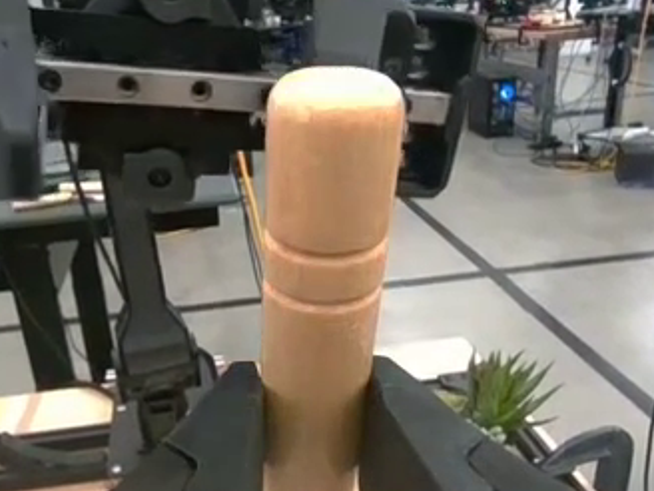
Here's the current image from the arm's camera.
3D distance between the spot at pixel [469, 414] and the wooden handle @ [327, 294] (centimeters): 58
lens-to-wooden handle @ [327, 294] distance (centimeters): 8
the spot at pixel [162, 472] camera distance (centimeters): 6
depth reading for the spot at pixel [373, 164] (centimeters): 8
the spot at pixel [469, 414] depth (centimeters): 62
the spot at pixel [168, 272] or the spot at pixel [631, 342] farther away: spot at pixel [168, 272]
